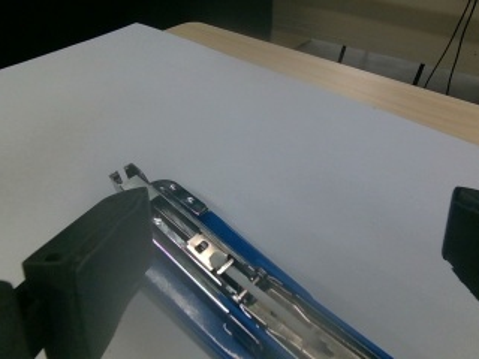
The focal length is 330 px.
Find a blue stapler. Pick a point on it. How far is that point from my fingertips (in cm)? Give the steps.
Where the fingertips would meet: at (293, 198), depth ~ 11.2 cm
Blue stapler: at (244, 310), depth ~ 13.2 cm
Forward = object depth - fingertip depth = 13.2 - 11.2 = 2.0 cm
Right of the fingertips ~ -1.8 cm
Down from the fingertips ~ 4.7 cm
Straight-line distance = sqrt(forward**2 + right**2 + down**2) = sqrt(2.0**2 + (-1.8)**2 + 4.7**2) = 5.4 cm
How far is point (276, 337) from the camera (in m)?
0.123
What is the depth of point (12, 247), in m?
0.199
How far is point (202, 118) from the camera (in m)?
0.292
